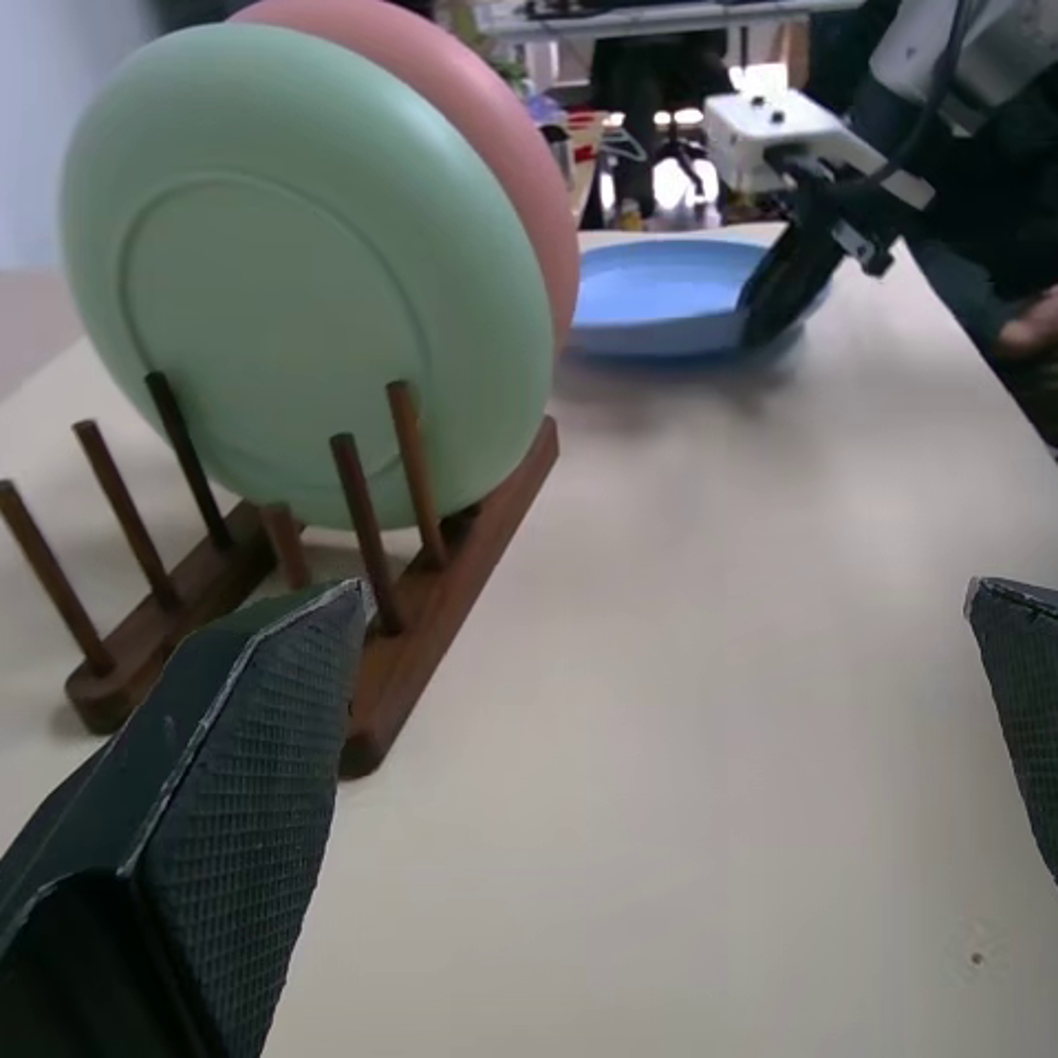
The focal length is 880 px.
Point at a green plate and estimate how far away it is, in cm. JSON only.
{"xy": [289, 241], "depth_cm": 27.2}
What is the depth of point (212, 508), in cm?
34.5
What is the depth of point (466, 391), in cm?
29.3
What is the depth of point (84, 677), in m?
0.299
